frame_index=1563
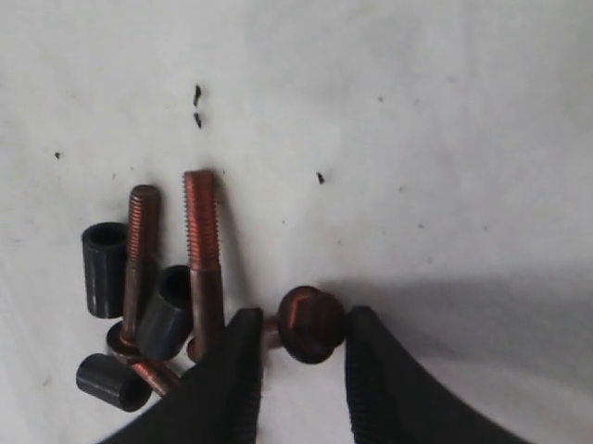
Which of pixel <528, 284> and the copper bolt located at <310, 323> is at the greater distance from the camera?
the copper bolt located at <310, 323>
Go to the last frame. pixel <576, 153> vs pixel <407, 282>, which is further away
pixel <407, 282>
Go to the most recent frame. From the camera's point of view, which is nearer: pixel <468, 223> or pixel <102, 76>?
pixel <468, 223>
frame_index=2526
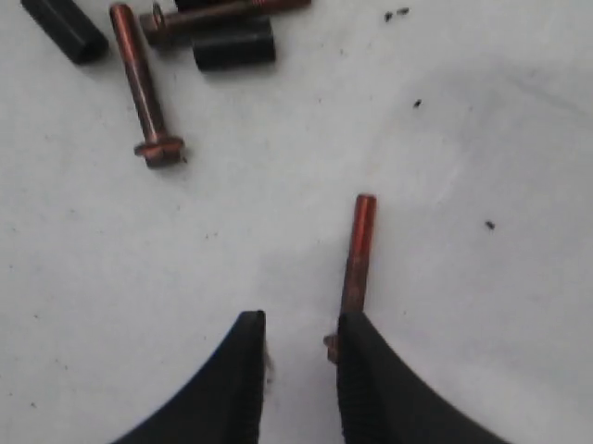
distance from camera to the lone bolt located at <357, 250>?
182 millimeters
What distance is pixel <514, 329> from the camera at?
207 millimeters
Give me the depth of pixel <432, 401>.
75 millimeters
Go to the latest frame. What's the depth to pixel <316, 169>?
201 millimeters
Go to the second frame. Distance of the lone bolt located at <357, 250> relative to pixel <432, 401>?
108 millimeters
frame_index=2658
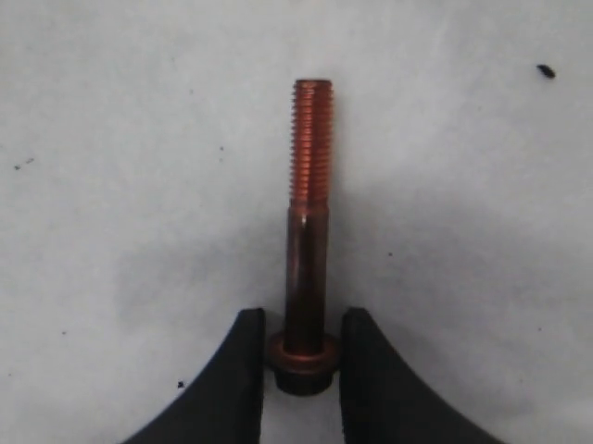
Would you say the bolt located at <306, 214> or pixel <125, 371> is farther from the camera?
pixel <125, 371>
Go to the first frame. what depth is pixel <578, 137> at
82 millimeters
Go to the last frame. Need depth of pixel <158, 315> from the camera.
122 millimeters
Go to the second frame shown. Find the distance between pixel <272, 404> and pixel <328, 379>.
27 millimeters
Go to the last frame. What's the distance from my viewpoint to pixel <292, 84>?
106 millimeters
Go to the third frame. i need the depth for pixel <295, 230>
101 millimeters
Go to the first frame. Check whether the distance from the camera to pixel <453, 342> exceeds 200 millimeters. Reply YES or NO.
NO
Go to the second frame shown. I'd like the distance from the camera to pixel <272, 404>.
201 millimeters
